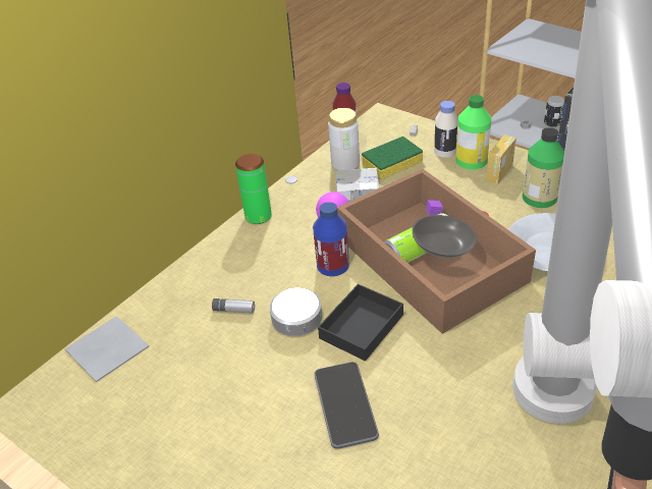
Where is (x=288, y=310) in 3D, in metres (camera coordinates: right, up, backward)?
(-0.061, -0.107, -1.165)

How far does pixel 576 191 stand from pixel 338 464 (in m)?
0.486

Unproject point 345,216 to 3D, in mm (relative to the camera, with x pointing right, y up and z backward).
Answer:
(36, 51, -1280)

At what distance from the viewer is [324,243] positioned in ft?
4.003

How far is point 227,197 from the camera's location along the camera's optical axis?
1823mm

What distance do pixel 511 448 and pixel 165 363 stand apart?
1.799ft

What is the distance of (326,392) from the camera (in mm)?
1067

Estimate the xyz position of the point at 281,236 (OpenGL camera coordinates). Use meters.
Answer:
(-0.084, 0.015, -1.361)

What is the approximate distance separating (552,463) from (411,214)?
571 mm

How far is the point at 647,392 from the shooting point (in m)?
0.512

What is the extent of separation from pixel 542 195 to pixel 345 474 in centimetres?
68.2

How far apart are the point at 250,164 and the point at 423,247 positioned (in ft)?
1.182

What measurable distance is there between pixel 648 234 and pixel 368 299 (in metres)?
0.703

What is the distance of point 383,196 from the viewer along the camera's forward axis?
4.381ft

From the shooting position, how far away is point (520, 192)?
1417 mm

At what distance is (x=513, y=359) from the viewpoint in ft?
3.606

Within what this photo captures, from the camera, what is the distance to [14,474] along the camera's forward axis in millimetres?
447

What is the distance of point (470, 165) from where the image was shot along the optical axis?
148.0cm
